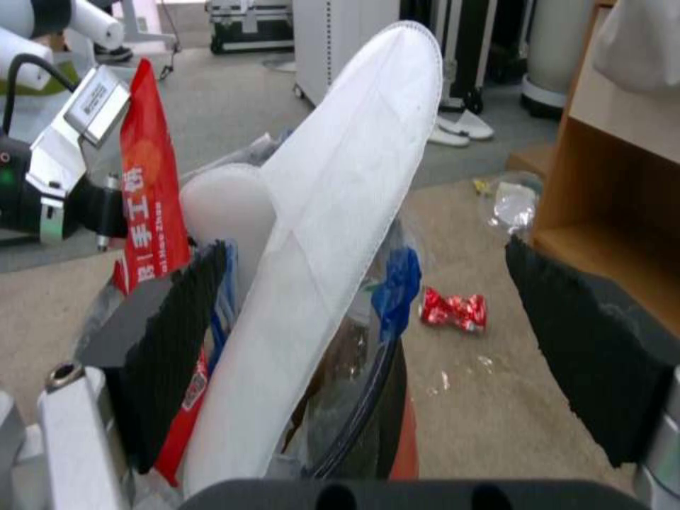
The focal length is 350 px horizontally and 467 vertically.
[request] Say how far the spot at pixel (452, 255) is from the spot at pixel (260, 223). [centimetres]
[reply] 71.7cm
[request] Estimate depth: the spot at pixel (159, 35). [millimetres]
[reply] 2594mm
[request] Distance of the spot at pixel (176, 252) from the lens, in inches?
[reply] 9.5in
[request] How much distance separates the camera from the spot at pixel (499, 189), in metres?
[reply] 1.014m
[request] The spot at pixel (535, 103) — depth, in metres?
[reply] 1.595m
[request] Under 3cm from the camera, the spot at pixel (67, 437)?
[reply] No
